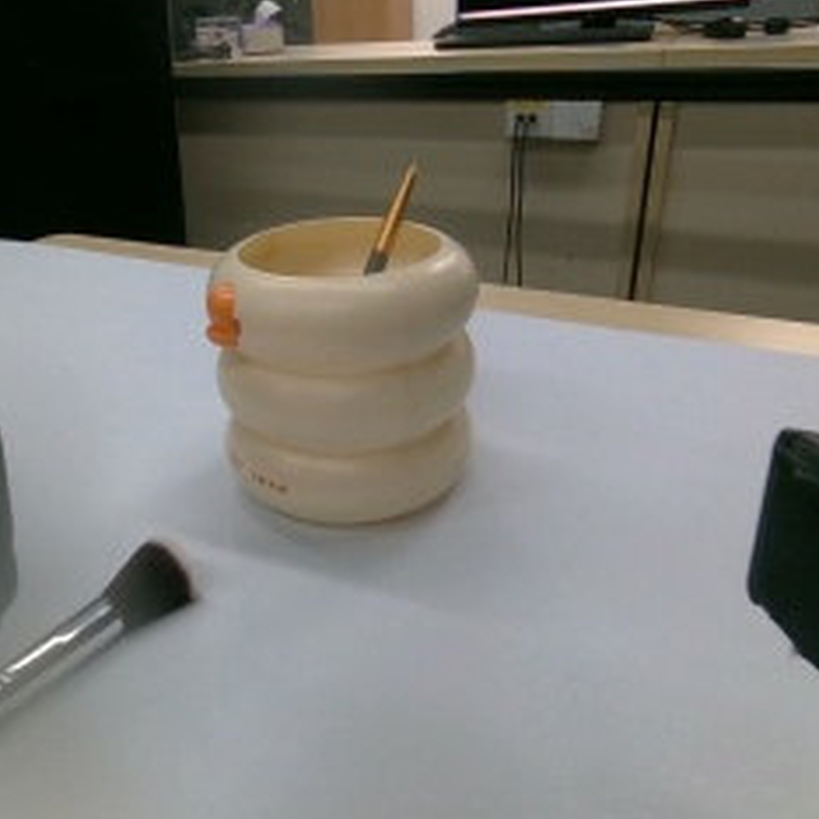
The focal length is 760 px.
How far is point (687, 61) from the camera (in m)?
1.018
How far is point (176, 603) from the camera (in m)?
0.258
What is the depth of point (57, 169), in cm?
154.3
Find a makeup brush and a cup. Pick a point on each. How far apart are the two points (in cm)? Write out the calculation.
Makeup brush: pixel (148, 589), depth ≈ 25.3 cm
Cup: pixel (344, 358), depth ≈ 25.5 cm
Offset across the image ≈ 10.1 cm
Depth offset = 25.5 − 25.3 = 0.2 cm
Distance = √(offset across the image² + depth offset²) = √(10.1² + 0.2²) = 10.1 cm
